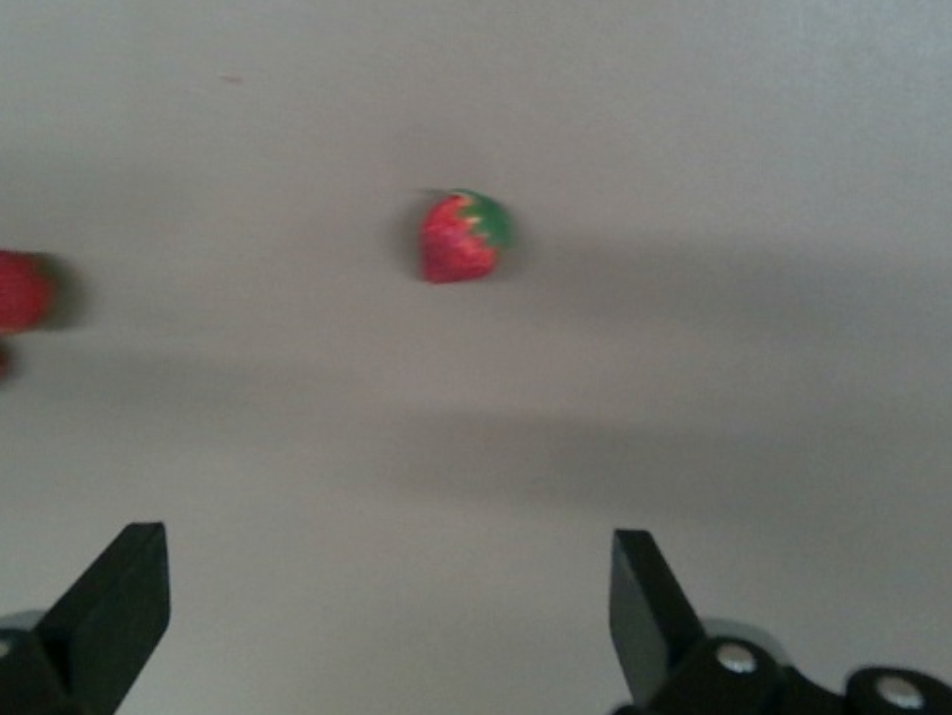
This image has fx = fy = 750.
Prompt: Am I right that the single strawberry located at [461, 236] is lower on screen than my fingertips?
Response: no

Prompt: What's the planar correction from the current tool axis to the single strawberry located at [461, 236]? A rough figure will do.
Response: 17mm right; 59mm up

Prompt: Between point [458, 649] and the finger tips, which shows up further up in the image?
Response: the finger tips

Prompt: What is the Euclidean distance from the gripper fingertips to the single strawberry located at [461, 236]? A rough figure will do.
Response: about 126mm

